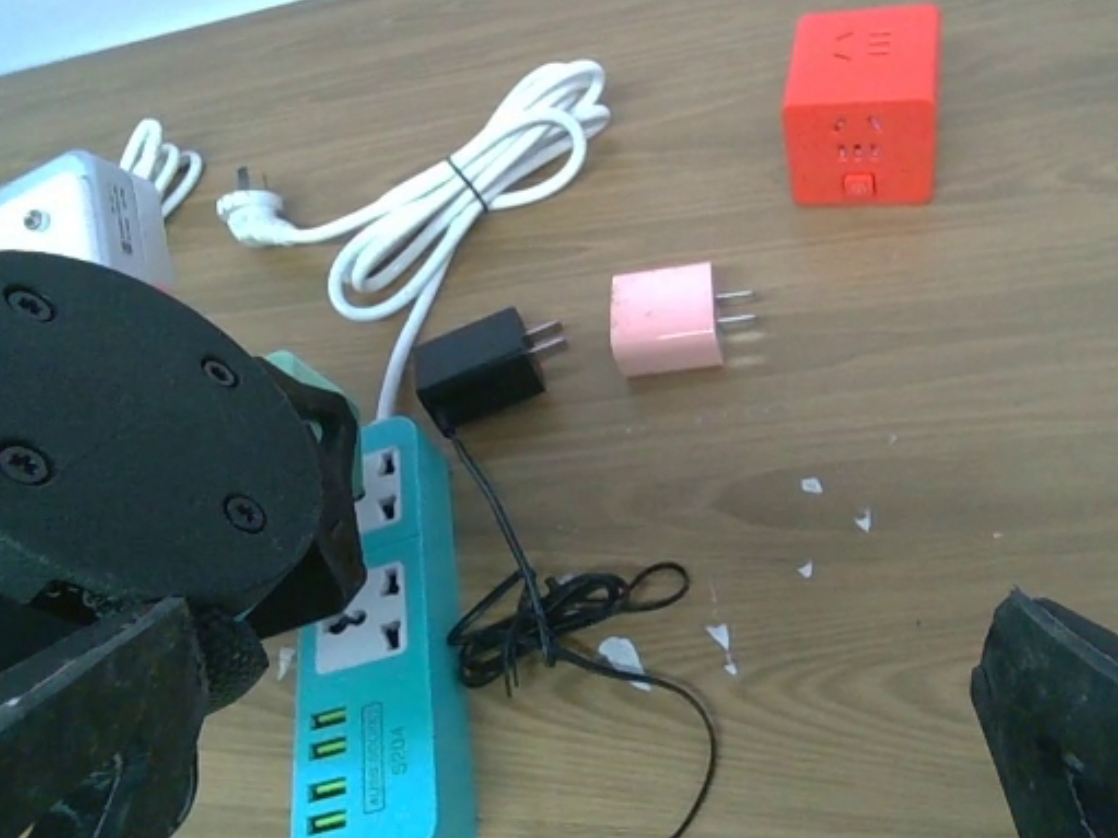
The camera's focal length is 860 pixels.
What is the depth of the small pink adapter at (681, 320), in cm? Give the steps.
Real size ≈ 4.2 cm
Edges: (674, 268), (688, 368)
Size in the image = √((688 − 674)² + (368 − 268)²) = 101 px
Distance = focal length × real size ÷ size in the image = 860 × 4.2 ÷ 101 = 35.8 cm
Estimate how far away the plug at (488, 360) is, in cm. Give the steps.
Real size ≈ 3.7 cm
Edges: (472, 325), (509, 405)
Size in the image = √((509 − 472)² + (405 − 325)²) = 88 px
Distance = focal length × real size ÷ size in the image = 860 × 3.7 ÷ 88 = 36.2 cm
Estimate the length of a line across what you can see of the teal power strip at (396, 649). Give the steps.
Real size ≈ 5.3 cm
Edges: (300, 649), (451, 649)
Size in the image = 451 − 300 = 151 px
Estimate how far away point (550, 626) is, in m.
0.292
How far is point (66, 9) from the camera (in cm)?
69.1
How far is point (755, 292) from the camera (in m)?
0.368
